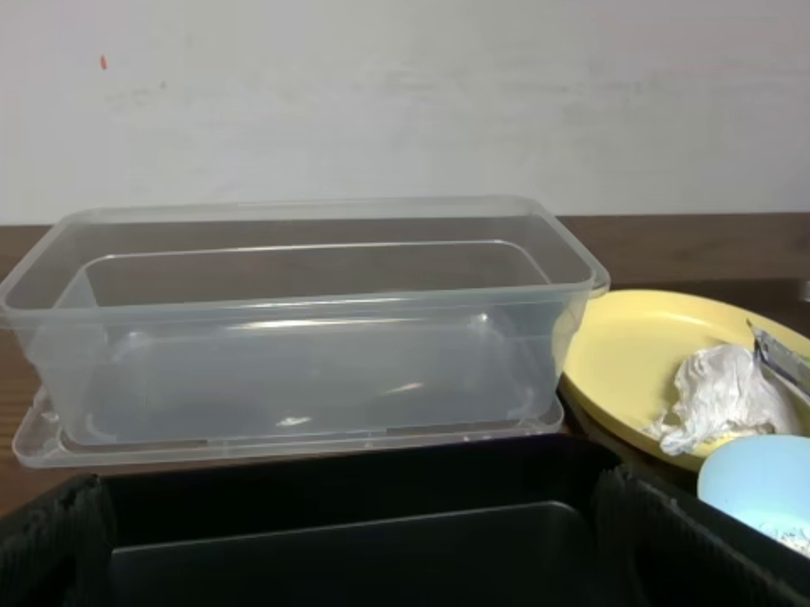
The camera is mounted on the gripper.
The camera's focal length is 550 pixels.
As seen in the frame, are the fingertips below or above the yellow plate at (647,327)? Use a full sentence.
The fingertips appear below the yellow plate at (647,327) in the frame.
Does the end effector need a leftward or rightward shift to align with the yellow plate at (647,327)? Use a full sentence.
Compared with the jaws, the yellow plate at (647,327) is off to the right.
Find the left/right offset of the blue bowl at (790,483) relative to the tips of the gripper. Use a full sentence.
The sideways correction needed to align the end effector with the blue bowl at (790,483) is 211mm to the right.
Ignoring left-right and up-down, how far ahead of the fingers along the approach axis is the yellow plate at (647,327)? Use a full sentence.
The approach-axis offset between the TCP and the yellow plate at (647,327) is 298mm.
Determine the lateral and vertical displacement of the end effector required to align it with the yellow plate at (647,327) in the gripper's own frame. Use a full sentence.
To line the gripper up with the yellow plate at (647,327) in its own frame, it should move 228mm to the right and 128mm down.
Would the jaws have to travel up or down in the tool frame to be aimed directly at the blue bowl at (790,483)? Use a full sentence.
In the tool frame, pointing straight at the blue bowl at (790,483) requires the gripper to move down.
